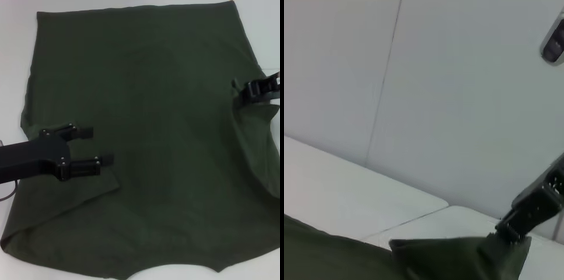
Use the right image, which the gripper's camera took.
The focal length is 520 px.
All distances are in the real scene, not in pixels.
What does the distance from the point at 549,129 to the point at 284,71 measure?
1.793 ft

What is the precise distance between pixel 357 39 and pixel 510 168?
0.375 meters

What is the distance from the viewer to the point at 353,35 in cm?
97.8

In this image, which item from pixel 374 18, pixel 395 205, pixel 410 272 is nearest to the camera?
pixel 410 272

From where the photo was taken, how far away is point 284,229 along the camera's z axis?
0.618 metres

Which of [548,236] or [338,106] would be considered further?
[338,106]

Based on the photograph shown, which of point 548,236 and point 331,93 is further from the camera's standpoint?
point 331,93

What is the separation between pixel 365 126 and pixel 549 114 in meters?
0.354

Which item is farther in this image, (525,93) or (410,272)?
(525,93)

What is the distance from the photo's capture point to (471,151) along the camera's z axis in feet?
2.890

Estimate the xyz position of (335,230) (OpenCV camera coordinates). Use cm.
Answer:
(-11.2, 11.4, 65.6)

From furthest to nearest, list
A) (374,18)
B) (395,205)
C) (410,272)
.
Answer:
(374,18) > (395,205) > (410,272)

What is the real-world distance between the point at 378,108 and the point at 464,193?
22.7cm

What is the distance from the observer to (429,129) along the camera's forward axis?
36.14 inches

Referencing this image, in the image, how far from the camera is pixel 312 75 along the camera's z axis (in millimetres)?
1026

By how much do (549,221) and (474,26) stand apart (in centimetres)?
34.1

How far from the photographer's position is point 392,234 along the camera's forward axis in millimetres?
685

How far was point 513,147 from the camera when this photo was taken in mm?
845

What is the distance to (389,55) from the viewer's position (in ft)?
3.099

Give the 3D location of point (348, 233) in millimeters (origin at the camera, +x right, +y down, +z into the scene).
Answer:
(-94, 118, 654)

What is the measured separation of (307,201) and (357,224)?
0.296ft

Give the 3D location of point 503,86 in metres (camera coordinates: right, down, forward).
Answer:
(0.131, -0.088, 0.846)

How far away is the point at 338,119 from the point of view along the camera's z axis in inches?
39.70
